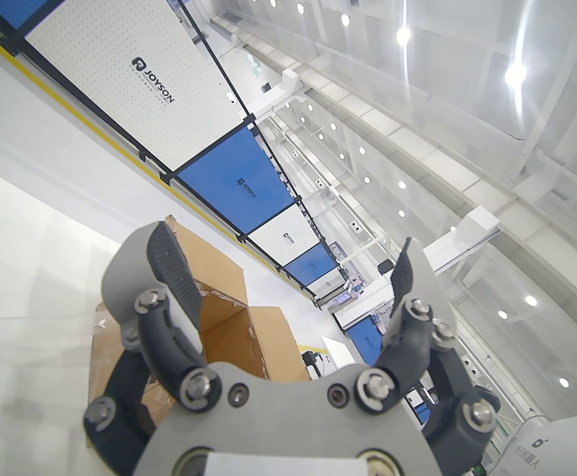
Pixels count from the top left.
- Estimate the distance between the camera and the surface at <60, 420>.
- About 1.0 ft
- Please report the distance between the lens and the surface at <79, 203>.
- About 4.4 ft
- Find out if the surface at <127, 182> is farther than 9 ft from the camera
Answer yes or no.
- No
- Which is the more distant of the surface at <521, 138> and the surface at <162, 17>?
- The surface at <521, 138>
